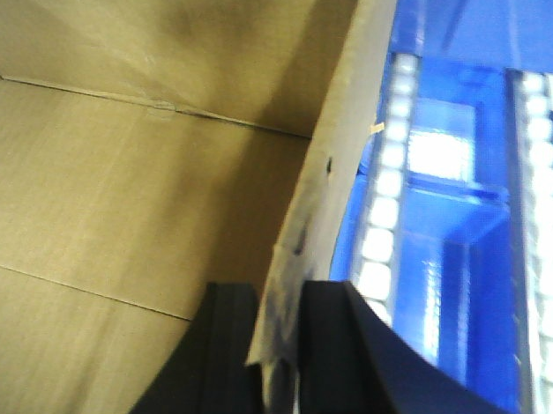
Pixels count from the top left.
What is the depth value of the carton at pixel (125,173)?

The carton at pixel (125,173) appears at a camera distance of 0.33 m.

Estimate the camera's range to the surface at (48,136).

The surface at (48,136) lies at roughly 0.36 m from the camera.

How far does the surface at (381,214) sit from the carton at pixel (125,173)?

The direct distance between the carton at pixel (125,173) and the surface at (381,214) works out to 0.23 m.

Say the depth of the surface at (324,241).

From where the picture was taken, the surface at (324,241) is about 0.15 m away.

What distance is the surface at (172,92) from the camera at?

As far as I can tell, the surface at (172,92) is 0.32 m from the camera.

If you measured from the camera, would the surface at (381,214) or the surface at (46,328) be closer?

Between the surface at (381,214) and the surface at (46,328), the one closer to the camera is the surface at (46,328).

